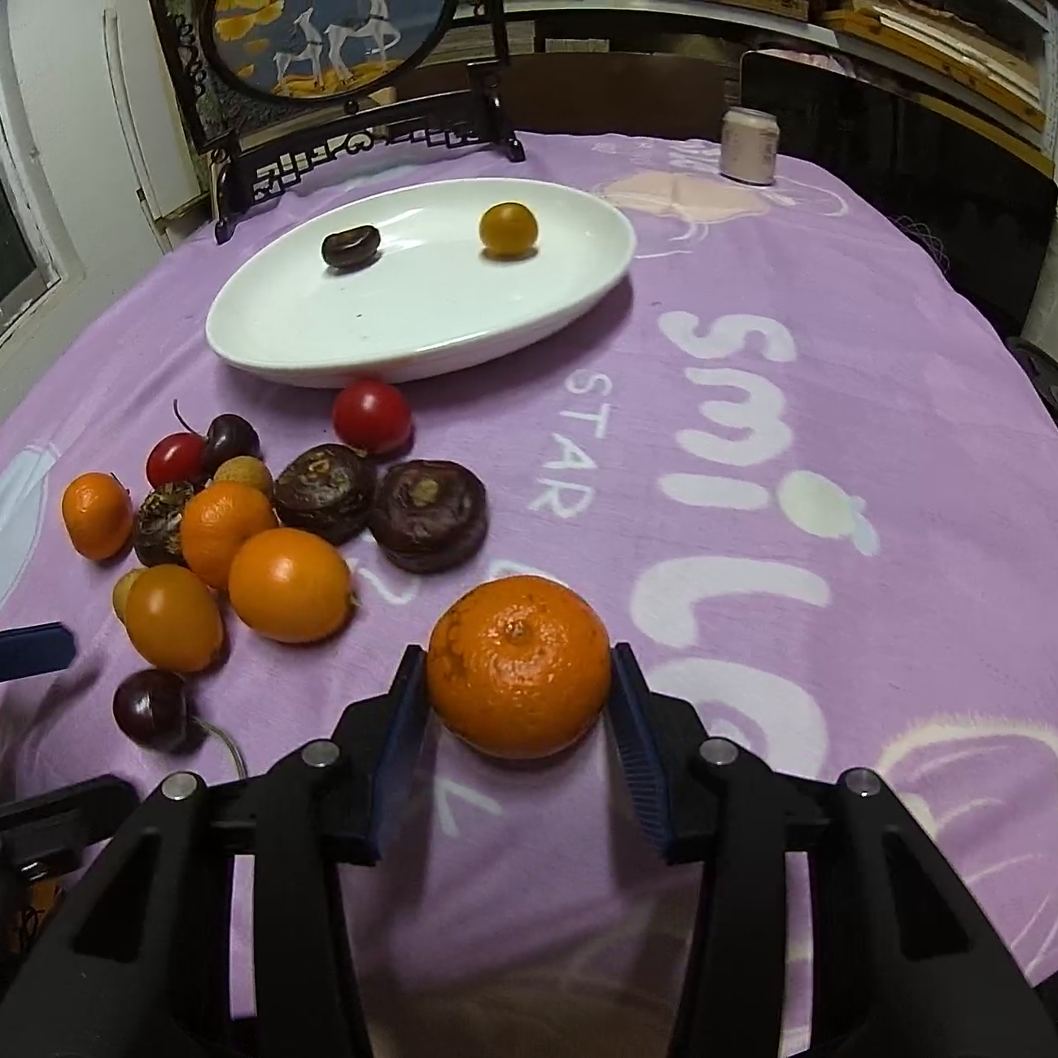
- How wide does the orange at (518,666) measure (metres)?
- 0.041 m
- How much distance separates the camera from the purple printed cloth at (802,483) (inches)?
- 6.7 in
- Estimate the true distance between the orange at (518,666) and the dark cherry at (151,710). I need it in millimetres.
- 111 mm
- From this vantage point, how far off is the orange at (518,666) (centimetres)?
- 10.1 cm
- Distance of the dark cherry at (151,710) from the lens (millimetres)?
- 110 mm
